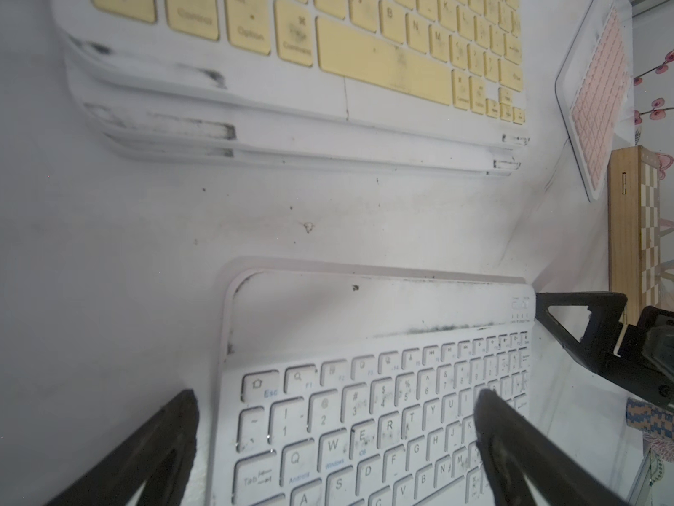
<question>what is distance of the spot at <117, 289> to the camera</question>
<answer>Around 3.4in.</answer>
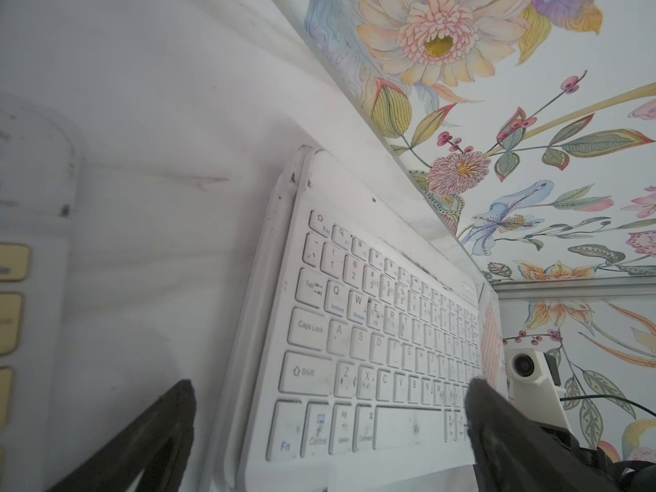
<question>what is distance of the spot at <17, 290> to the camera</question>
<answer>Around 3.0in.</answer>
